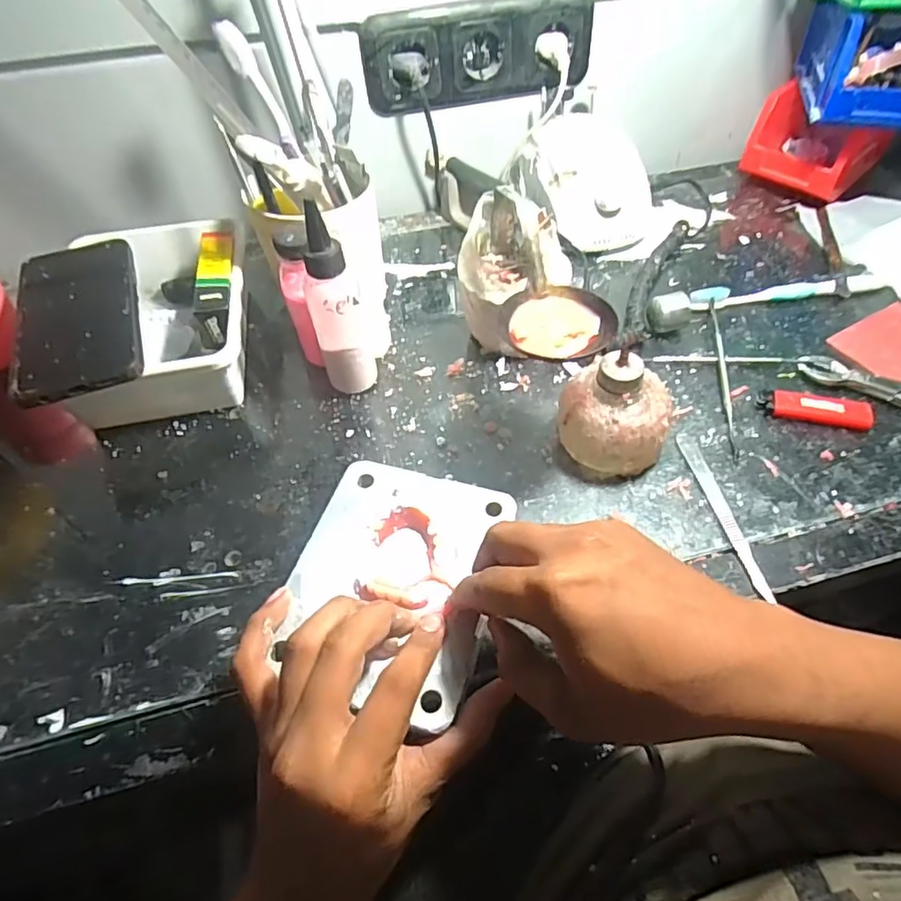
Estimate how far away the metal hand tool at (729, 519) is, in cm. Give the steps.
Opposite edges: (681, 434), (773, 604)
True size parallel to the image plane ≈ 13.0 cm
Size in pixels = √((773 − 681)² + (604 − 434)²) = 193 px
Focal length ≈ 590 px
Distance = focal length × true size / size in pixels = 590 × 13.0 / 193 = 39.7 cm
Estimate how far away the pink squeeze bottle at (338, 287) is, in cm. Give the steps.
Opposite edges: (306, 200), (359, 394)
True size parallel to the image plane ≈ 14.1 cm
Size in pixels = √((359 − 306)² + (394 − 200)²) = 201 px
Distance = focal length × true size / size in pixels = 590 × 14.1 / 201 = 41.4 cm
